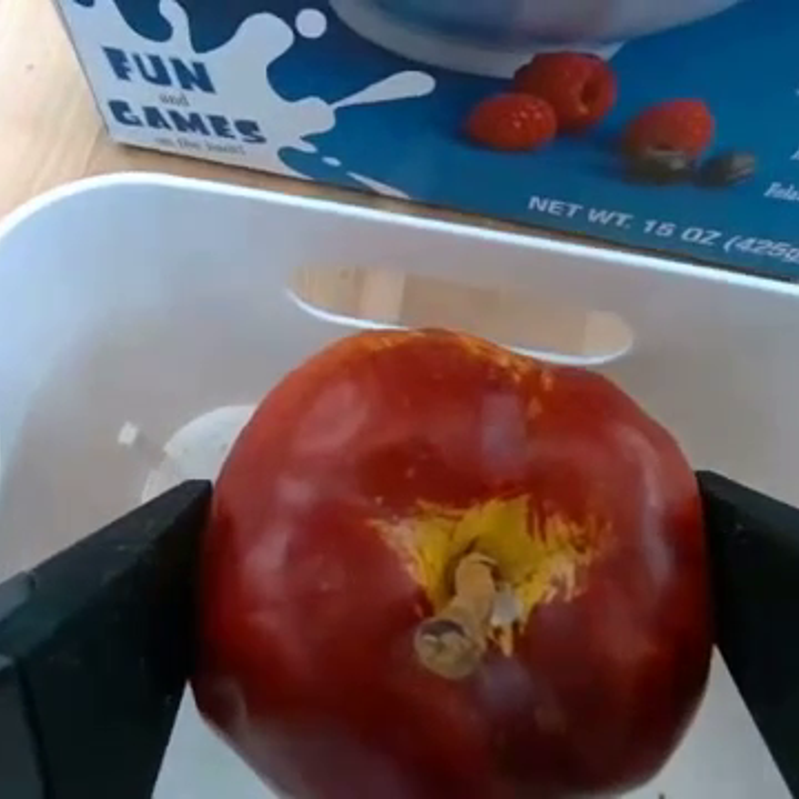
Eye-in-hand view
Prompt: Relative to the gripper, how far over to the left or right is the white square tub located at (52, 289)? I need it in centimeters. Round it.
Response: left 6

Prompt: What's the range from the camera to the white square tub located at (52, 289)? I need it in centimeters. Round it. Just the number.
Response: 11

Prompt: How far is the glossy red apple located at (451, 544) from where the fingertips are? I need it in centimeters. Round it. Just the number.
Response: 3

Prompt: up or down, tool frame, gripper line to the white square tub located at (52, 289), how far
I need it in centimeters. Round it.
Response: up 3

